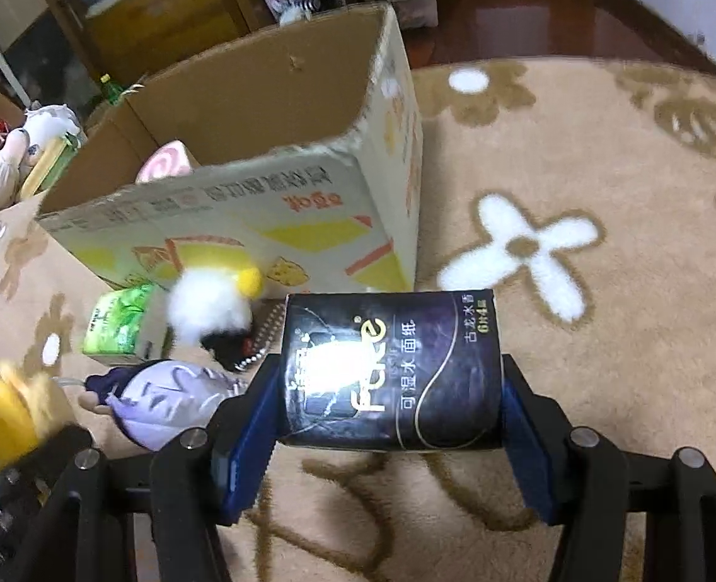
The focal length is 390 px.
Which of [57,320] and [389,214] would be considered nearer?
[389,214]

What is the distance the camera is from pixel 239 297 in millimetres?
194

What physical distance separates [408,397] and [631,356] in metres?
0.130

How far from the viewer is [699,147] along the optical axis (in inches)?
7.40

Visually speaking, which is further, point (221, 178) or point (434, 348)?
point (221, 178)

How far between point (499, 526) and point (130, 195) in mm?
221

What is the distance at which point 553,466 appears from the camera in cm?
6.6

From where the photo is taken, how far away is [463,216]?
22.3 centimetres

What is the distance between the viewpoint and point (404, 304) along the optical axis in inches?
4.24

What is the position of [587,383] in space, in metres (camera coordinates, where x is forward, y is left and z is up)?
(0.155, -0.105, -0.045)

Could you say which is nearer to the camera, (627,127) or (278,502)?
(278,502)

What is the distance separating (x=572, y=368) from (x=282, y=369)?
0.134 m

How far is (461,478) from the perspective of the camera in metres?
0.155

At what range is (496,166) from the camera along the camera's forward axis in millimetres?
234

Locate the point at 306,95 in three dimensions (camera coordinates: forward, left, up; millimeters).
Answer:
(253, 40, 139)

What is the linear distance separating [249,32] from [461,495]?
134.9 centimetres

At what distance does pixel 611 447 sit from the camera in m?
0.065

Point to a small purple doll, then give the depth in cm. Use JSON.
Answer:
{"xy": [171, 398], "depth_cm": 16.1}
